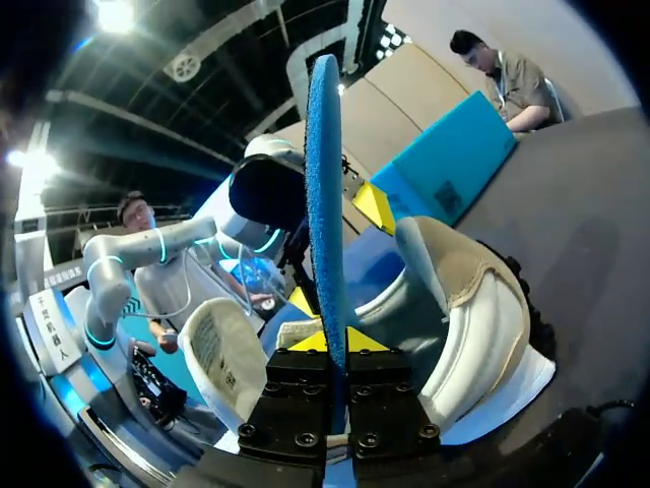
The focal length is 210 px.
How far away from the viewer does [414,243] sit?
92mm

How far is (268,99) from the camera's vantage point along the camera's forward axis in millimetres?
4160

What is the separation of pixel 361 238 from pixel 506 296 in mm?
746

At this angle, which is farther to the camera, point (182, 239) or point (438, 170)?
point (182, 239)

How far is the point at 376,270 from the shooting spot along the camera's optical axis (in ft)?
1.42

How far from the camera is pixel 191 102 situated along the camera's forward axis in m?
2.77

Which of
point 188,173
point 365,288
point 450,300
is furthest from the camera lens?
point 188,173

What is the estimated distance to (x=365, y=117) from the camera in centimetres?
202.9

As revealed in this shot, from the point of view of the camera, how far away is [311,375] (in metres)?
0.07

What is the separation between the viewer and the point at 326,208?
7.0 cm

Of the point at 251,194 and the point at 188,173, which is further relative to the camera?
the point at 188,173

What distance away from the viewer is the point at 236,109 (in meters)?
3.82

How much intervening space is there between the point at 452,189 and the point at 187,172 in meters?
6.06

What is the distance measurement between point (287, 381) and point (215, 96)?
5207 mm

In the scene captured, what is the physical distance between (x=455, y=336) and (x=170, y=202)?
6.77 metres

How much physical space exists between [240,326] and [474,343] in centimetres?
13.0

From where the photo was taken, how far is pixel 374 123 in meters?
2.04

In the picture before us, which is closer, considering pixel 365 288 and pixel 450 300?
pixel 450 300

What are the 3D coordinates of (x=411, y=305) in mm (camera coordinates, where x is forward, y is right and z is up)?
(121, 44, -33)

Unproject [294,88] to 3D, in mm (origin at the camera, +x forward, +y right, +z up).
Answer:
(4266, -1167, 4130)

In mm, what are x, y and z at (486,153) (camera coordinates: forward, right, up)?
(296, 272, 179)

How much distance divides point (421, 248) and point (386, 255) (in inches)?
14.60

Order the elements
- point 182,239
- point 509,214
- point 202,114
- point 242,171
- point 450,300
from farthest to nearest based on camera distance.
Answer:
point 202,114 > point 182,239 > point 509,214 > point 242,171 > point 450,300
